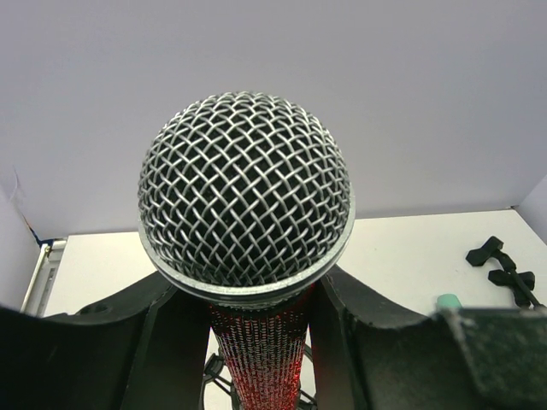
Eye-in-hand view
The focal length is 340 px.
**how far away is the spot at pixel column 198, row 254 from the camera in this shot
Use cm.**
It's about 8.3 centimeters away.

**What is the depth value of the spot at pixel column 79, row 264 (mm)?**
I'd say 664 millimeters.

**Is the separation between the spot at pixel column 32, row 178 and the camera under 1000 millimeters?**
yes

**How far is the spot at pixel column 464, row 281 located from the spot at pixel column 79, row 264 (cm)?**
79.8 centimeters

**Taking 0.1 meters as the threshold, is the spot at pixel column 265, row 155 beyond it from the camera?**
no

